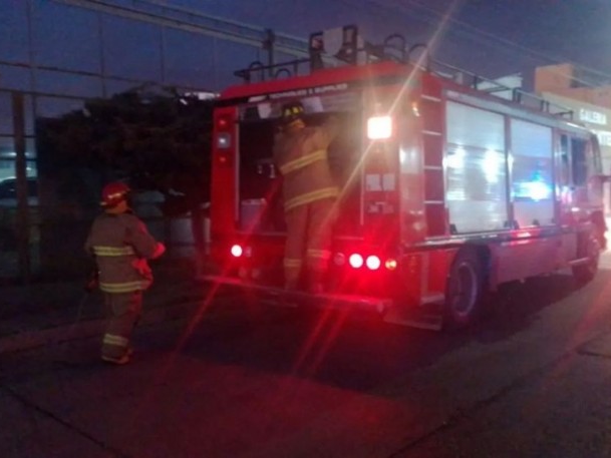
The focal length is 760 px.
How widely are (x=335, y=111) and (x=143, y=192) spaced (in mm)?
5723

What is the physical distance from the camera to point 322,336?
28.1 feet

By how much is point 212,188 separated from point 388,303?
9.47ft

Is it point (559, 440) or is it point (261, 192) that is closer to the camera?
point (559, 440)

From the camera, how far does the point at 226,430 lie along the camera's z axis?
5.39m

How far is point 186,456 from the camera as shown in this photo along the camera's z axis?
193 inches

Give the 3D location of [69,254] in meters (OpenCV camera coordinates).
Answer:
(-3.74, 0.40, 12.17)

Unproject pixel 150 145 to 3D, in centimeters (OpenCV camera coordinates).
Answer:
(-217, -117, 1078)

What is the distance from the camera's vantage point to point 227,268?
346 inches

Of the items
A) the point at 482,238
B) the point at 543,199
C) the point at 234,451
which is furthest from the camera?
the point at 543,199

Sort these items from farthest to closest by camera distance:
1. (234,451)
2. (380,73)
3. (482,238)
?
(482,238)
(380,73)
(234,451)

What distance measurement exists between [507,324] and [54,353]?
514 cm

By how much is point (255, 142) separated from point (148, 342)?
2557 millimetres

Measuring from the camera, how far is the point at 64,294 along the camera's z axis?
10.6 m

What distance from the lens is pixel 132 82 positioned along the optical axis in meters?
13.0

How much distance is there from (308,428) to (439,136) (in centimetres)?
368

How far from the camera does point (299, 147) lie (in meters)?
7.68

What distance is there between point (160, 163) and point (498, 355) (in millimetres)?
5780

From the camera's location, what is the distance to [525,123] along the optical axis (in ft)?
32.8

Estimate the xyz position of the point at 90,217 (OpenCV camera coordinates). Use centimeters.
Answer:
(-346, -18, 1238)

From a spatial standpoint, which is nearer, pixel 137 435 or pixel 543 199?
pixel 137 435

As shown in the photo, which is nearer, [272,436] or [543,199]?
[272,436]

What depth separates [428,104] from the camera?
7696 mm
